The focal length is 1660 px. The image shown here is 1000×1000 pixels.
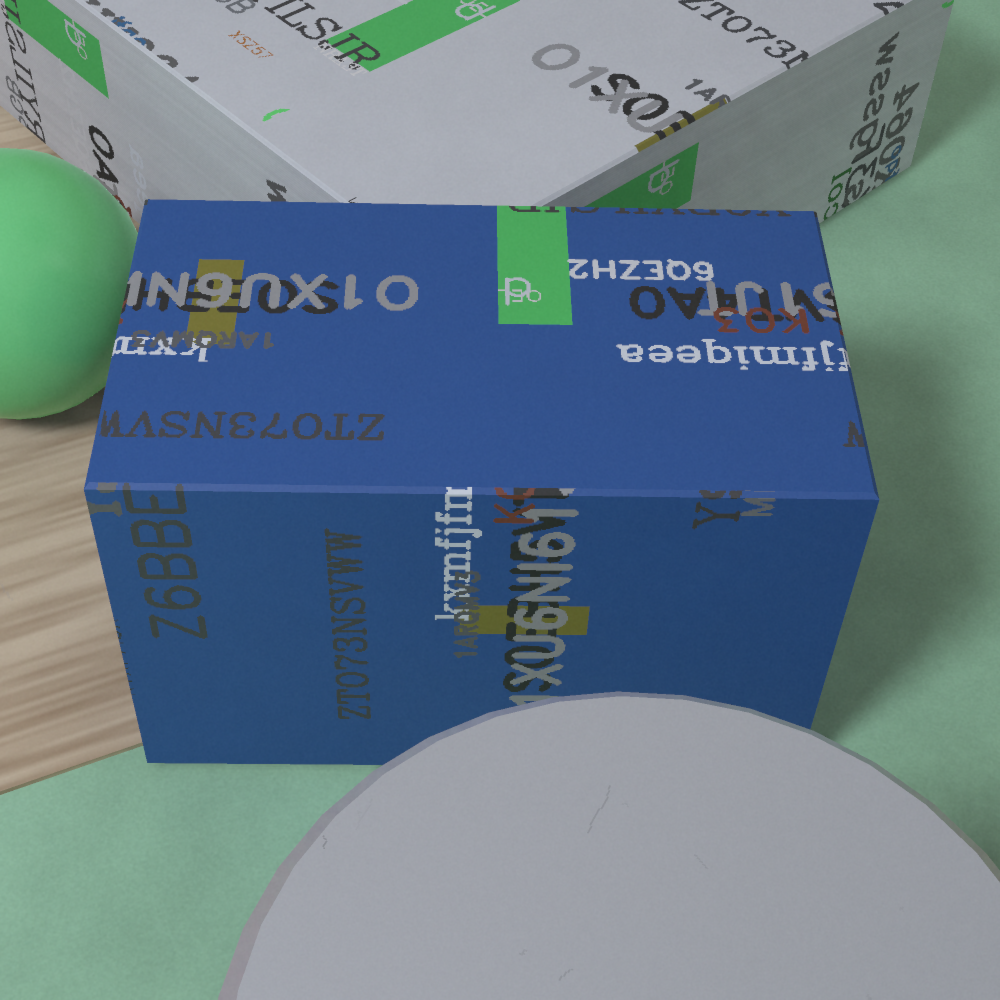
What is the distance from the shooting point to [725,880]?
0.519ft

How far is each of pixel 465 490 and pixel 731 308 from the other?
6.1 centimetres

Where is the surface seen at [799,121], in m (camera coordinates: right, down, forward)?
(0.069, -0.087, 0.381)

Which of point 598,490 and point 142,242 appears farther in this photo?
point 142,242

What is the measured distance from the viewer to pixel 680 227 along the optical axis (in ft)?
0.97

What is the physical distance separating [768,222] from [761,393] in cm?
4.4

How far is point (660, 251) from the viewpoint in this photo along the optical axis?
11.42 inches

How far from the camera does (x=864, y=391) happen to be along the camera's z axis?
1.248ft

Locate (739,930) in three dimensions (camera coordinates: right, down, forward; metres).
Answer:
(0.022, 0.040, 0.155)

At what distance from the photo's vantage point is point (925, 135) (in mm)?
447

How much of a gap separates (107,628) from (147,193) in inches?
4.75

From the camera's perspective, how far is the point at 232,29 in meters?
0.37

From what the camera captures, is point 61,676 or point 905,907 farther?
point 61,676

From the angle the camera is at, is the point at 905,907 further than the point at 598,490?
No

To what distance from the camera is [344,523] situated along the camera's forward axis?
256mm

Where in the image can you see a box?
[470,469]

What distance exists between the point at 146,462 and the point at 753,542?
0.10 m

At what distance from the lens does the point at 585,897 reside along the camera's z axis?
0.16 m
